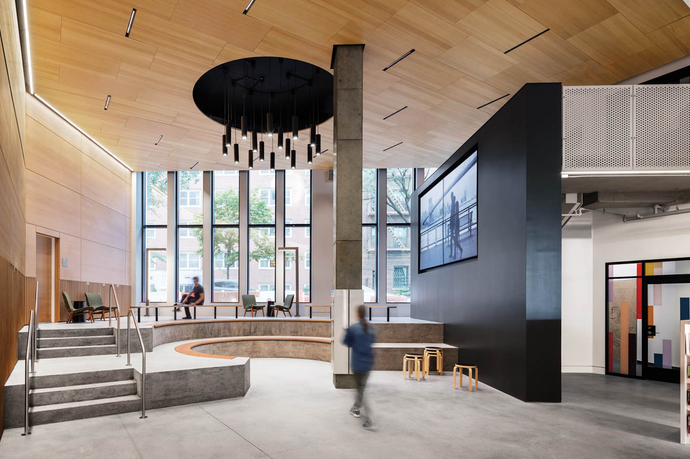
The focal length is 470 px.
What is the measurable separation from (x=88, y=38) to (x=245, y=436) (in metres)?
6.06

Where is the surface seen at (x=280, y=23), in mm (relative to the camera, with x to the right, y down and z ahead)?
(-918, -2906, 6504)

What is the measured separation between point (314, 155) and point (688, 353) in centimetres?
968

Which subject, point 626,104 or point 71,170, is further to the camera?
point 71,170

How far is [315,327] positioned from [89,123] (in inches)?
285

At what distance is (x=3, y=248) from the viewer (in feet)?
17.0

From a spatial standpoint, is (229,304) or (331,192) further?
(331,192)

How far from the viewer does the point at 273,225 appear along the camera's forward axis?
16451 mm

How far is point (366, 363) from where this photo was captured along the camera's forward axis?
513cm

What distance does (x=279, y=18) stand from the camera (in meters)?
6.38

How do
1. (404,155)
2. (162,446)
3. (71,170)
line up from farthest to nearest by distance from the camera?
(404,155), (71,170), (162,446)

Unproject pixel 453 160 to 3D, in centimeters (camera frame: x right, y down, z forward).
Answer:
(231, -148, 999)

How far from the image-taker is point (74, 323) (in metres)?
9.74

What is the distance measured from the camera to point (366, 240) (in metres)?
16.6

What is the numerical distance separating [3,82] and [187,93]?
14.4ft

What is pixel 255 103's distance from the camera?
1060 centimetres

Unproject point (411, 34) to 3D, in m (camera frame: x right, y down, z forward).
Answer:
(0.96, -2.84, 6.78)

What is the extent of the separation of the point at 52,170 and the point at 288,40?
630cm

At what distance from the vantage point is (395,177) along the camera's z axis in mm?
16704

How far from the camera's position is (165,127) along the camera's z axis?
35.2 ft

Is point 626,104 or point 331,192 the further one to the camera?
point 331,192

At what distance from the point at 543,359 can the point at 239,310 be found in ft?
38.1

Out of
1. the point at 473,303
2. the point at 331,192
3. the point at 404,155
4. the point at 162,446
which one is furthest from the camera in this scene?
the point at 331,192
